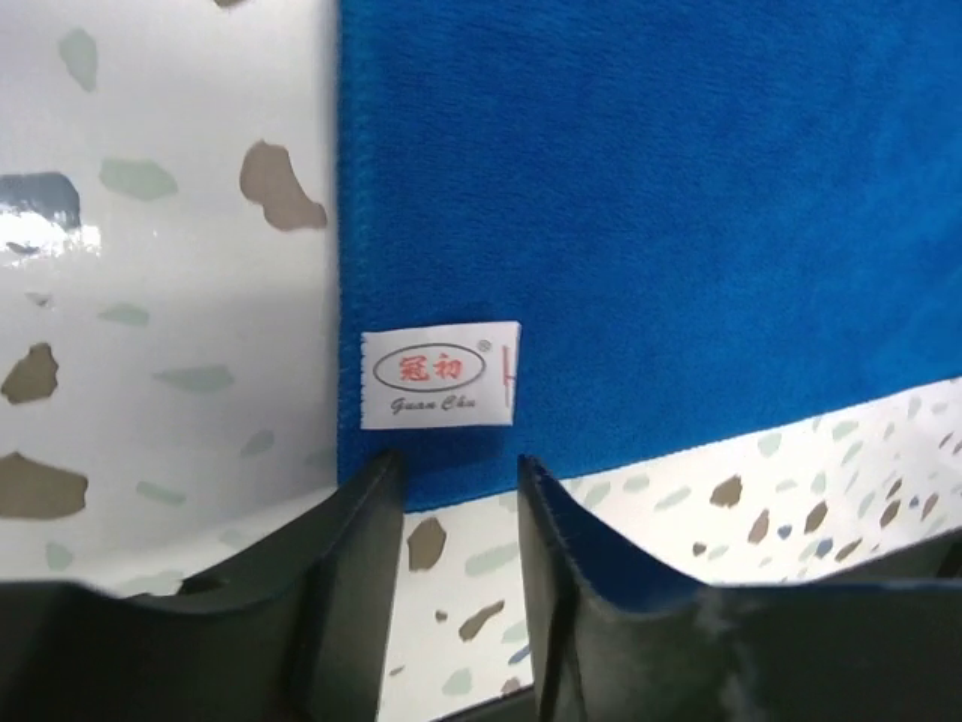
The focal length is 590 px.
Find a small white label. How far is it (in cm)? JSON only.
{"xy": [436, 376], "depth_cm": 14.4}
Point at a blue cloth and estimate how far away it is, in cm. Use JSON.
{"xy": [702, 194], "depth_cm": 15.4}
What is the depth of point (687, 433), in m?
0.202
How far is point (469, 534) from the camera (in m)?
0.181
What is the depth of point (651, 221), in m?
0.151
